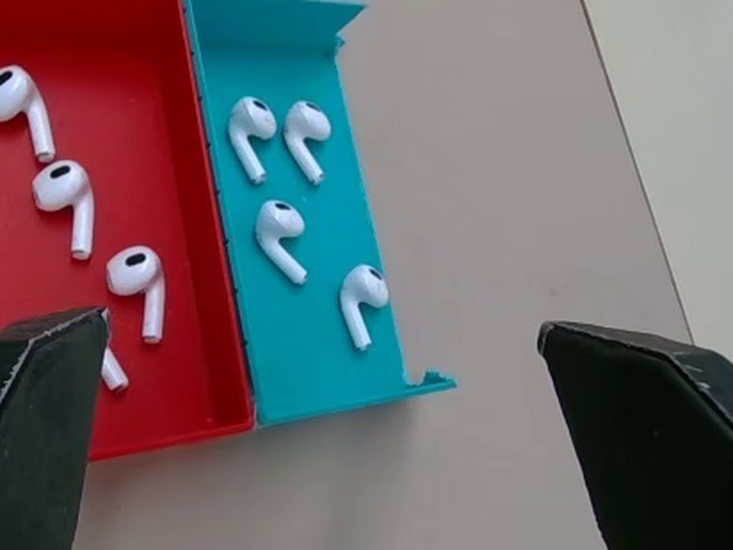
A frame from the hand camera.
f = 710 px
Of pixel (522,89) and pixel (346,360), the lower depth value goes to pixel (346,360).
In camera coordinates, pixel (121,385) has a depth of 0.207 meters.
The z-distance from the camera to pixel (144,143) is 0.237 meters.
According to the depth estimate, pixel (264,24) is 0.260 meters from the camera.
